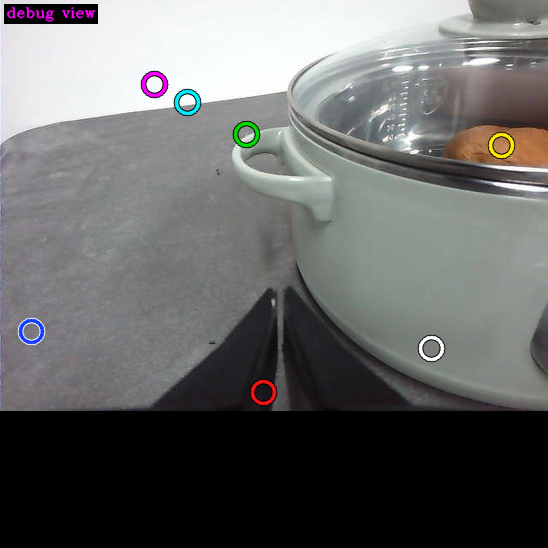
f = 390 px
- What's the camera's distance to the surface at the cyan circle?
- approx. 709 millimetres
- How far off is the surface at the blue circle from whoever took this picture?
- approx. 287 millimetres
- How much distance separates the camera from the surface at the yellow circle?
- approx. 231 millimetres
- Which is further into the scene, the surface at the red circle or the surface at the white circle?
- the surface at the white circle
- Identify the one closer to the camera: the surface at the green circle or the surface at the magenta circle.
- the surface at the green circle
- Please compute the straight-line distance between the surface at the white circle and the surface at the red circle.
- approx. 120 millimetres
